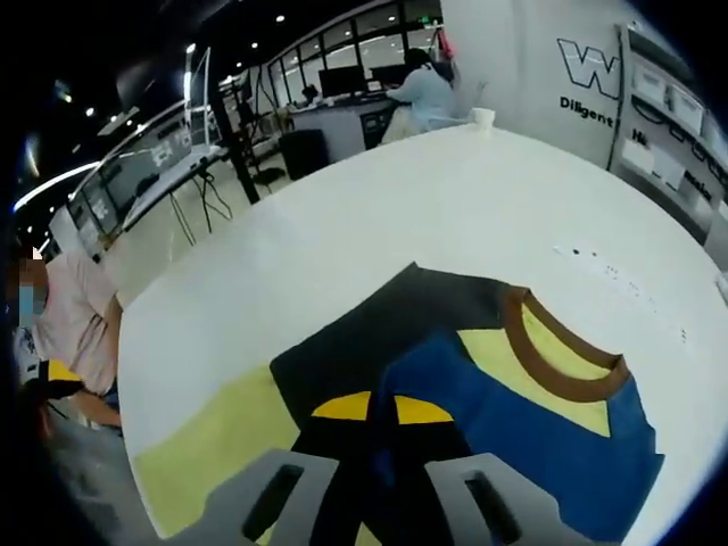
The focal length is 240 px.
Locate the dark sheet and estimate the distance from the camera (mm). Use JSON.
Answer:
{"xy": [364, 336], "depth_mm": 185}

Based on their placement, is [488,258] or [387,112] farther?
[387,112]

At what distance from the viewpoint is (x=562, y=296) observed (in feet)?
0.624

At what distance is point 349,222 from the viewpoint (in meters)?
0.309

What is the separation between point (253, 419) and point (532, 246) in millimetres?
334

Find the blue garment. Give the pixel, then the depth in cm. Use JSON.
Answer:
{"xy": [546, 415], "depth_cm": 12.2}

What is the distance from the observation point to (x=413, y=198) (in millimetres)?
333

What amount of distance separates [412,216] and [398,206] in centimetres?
3.3

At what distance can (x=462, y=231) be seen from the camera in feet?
0.884

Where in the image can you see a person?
(69, 331)

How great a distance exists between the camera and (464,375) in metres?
0.155

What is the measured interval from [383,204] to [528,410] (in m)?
0.302

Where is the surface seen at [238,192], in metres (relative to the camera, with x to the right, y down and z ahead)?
(-1.766, -1.161, 2.514)

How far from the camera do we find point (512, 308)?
0.188m

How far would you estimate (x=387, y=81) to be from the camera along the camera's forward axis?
66.54 inches

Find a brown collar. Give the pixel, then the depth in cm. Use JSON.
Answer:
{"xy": [551, 347], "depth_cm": 15.7}

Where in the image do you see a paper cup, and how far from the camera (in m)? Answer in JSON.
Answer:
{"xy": [484, 116], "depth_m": 0.536}

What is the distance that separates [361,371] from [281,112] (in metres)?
5.163

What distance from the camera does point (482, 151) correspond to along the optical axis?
0.465m

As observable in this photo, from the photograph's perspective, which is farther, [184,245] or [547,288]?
[184,245]

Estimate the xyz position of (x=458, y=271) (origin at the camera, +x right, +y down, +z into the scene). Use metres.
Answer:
(0.080, -0.013, 0.229)

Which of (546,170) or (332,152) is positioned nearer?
(546,170)
